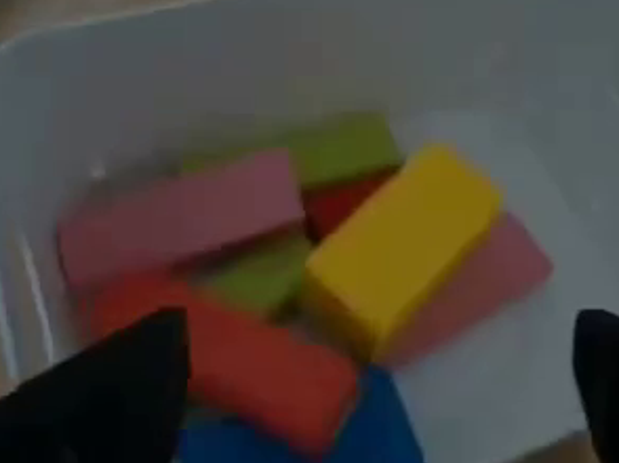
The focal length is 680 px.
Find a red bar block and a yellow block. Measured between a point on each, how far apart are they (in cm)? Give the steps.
Red bar block: at (268, 375), depth ≈ 16.8 cm
Yellow block: at (386, 259), depth ≈ 17.9 cm
Gap across the image ≈ 4.1 cm
Depth gap = 17.9 − 16.8 = 1.1 cm
Straight-line distance = √(gap across the image² + depth gap²) = √(4.1² + 1.1²) = 4.2 cm
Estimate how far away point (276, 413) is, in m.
0.165
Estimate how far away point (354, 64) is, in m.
0.220
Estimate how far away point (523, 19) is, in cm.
22.3
